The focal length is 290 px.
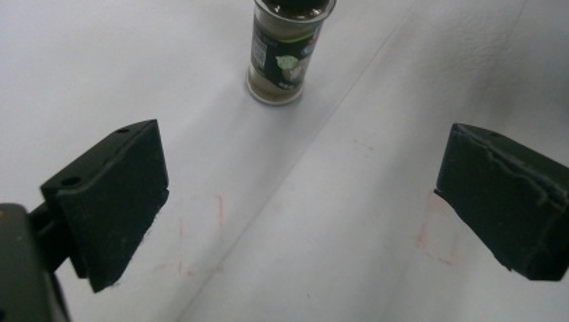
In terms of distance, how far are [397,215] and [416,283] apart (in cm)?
4.1

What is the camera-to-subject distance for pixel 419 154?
209 millimetres

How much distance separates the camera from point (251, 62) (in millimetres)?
183

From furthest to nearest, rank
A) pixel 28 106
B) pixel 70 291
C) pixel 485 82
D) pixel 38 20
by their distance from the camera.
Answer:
pixel 485 82 > pixel 38 20 > pixel 28 106 > pixel 70 291

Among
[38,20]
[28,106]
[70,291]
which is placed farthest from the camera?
[38,20]

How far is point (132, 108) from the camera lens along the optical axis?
0.188m

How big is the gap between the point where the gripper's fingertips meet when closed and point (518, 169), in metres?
0.065

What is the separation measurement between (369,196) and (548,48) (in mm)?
258

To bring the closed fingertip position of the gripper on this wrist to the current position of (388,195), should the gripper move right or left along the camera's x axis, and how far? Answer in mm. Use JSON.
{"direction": "right", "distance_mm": 64}

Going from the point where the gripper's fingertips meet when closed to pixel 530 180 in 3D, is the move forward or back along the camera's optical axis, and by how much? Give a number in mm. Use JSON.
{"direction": "back", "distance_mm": 50}

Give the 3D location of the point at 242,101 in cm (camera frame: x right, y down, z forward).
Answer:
(-3.0, -4.2, 20.3)

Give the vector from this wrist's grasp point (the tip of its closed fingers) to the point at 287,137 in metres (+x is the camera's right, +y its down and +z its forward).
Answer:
(-0.003, -0.011, 0.090)

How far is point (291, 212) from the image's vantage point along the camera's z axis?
17.7 centimetres

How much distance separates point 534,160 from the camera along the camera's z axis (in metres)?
0.062

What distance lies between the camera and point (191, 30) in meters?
0.220

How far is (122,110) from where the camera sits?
18.6 centimetres

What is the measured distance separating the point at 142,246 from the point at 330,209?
0.110 metres

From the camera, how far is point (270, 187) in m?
0.181

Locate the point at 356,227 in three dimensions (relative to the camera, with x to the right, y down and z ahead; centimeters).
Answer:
(4.4, 4.1, 18.1)

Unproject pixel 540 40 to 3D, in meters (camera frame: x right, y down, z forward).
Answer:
(0.252, -0.119, 0.285)

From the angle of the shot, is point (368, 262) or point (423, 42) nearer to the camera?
point (368, 262)

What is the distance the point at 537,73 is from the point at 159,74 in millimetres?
327

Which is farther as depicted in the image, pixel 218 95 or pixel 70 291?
pixel 218 95

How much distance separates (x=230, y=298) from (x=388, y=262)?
0.095 m

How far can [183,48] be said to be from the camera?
21.2 cm

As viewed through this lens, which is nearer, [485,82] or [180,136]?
[180,136]

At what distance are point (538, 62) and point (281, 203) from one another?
0.285 meters
